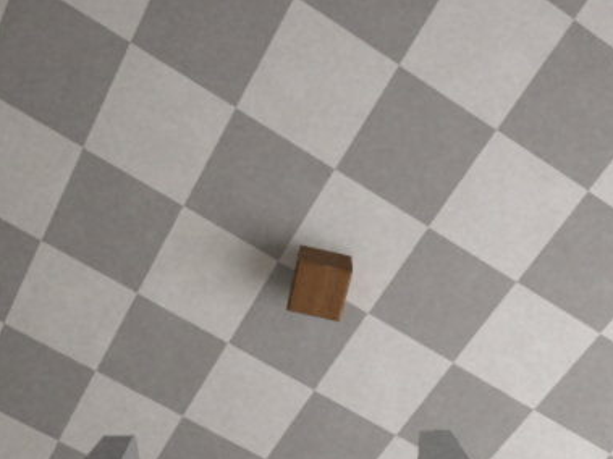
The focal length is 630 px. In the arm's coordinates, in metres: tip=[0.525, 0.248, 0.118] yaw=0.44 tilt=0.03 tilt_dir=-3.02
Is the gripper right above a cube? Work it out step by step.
Cube: pixel (321, 283)
Spot straight below the gripper: (310, 218)
Gap right in the picture ~ 0.006 m
Gap up in the picture ~ -0.026 m
Picture right, in the arm's axes = (cos(yaw), sin(yaw)) = (cos(0.44), sin(0.44)) = (0.905, 0.426)
Picture up, in the arm's axes = (-sin(yaw), cos(yaw)) = (-0.426, 0.905)
Move = gap right * picture right + gap up * picture up = 0.006 * (0.905, 0.426) + (-0.026) * (-0.426, 0.905) = (0.017, -0.021) m
Target = tip + move = (0.525, 0.248) + (0.017, -0.021) = (0.542, 0.227) m
Distance to move = sqrt(0.017**2 + (-0.021)**2) = 0.027 m
Lined up (within 0.02 m)? 0.027 >= 0.02, so no
